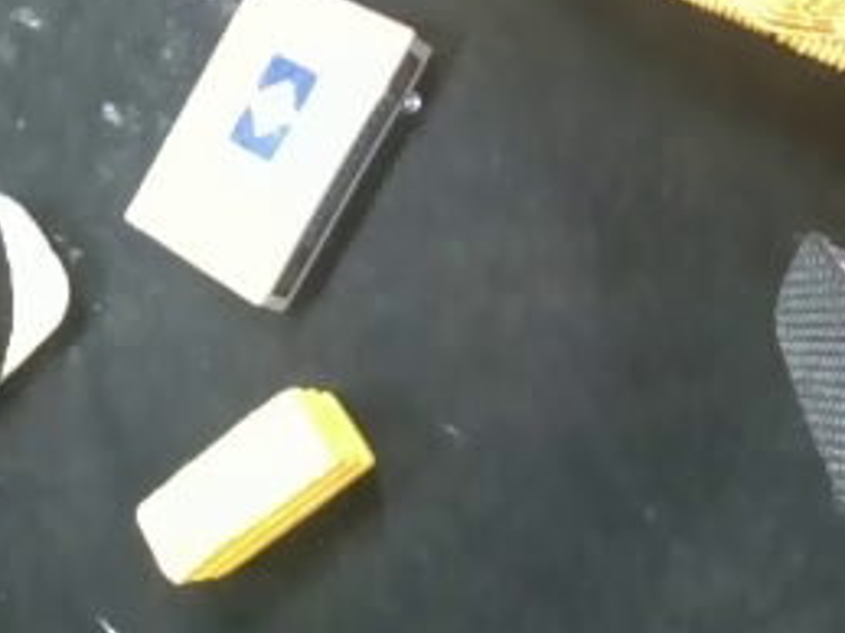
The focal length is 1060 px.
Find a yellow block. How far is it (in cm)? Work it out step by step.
Pixel: (252, 491)
Edge pixels: (155, 559), (348, 414)
Size in the image = √((348 - 155)² + (559 - 414)²) = 241 px
Real size ≈ 7.2 cm
Distance from the camera = focal length × real size / size in the image = 1060 × 7.2 / 241 = 31.7 cm
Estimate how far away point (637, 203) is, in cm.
30.7
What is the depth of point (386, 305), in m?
0.335
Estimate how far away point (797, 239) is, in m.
0.287
